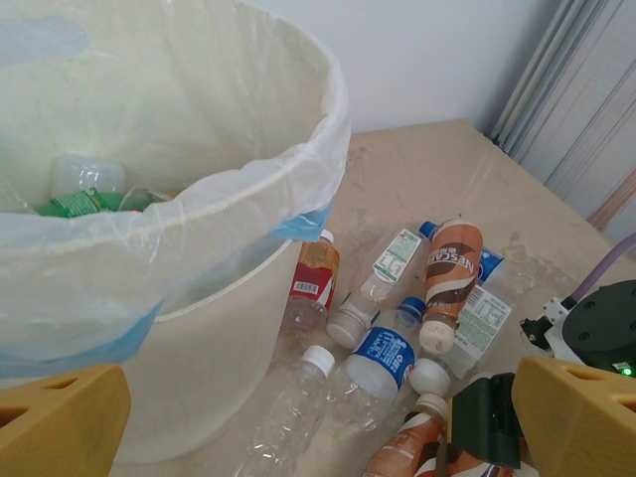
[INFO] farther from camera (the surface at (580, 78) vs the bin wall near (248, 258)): the surface at (580, 78)
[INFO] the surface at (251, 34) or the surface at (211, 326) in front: the surface at (211, 326)
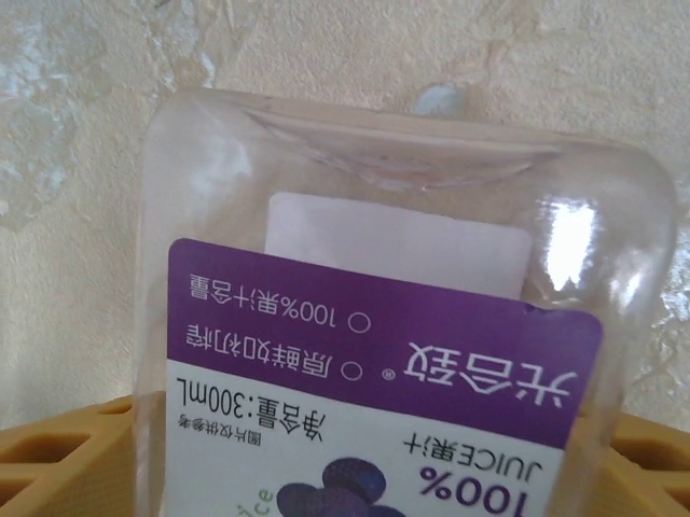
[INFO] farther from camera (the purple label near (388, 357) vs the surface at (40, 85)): the surface at (40, 85)
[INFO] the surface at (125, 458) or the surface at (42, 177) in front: the surface at (125, 458)
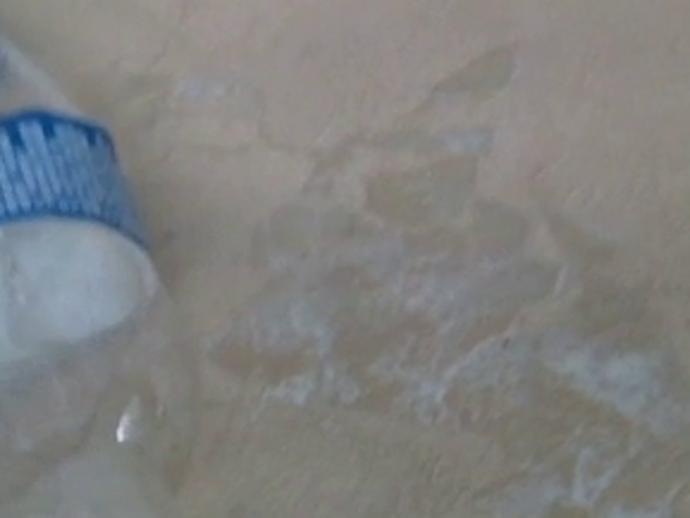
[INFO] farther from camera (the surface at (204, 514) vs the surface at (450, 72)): the surface at (450, 72)
